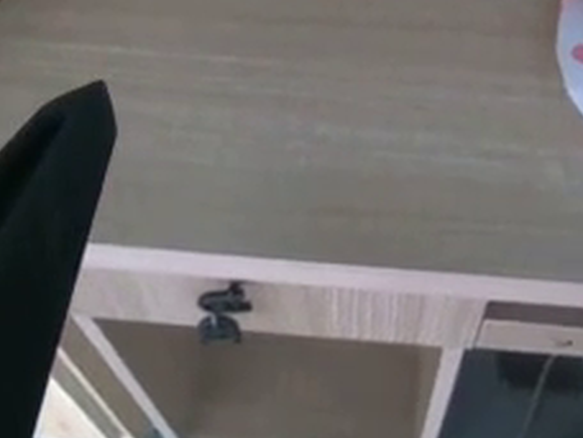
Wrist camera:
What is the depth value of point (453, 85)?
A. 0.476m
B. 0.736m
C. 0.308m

A. 0.476m

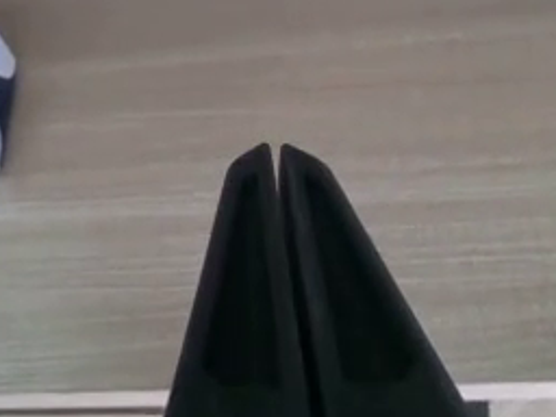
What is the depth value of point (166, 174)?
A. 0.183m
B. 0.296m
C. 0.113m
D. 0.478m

D. 0.478m

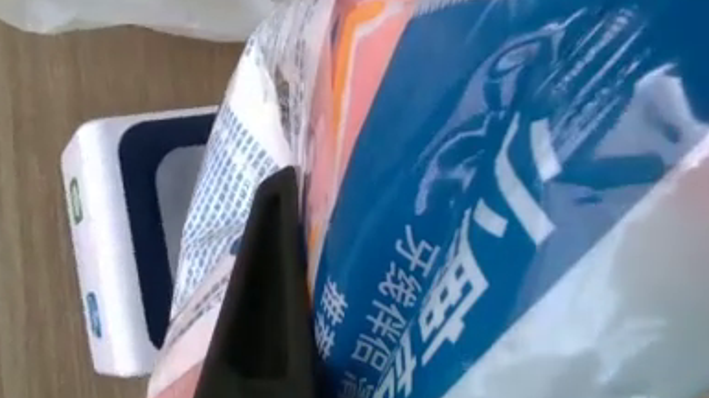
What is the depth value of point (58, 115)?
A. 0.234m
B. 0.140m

A. 0.234m

